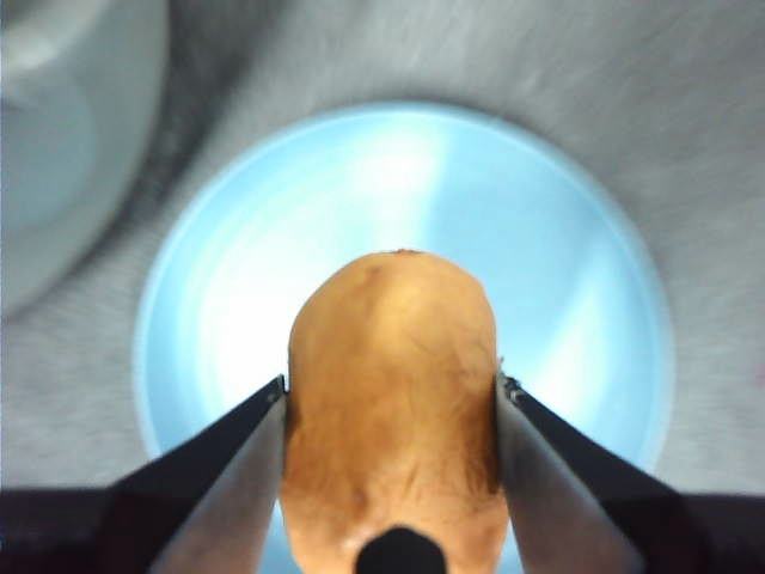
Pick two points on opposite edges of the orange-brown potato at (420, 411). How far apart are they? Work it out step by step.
True span ≈ 4.4 cm
Opposite edges: (288, 411), (493, 411)
Span in pixels = 493 - 288 = 205 px
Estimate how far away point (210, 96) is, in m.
0.211
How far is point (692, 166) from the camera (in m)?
0.194
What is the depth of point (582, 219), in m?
0.197
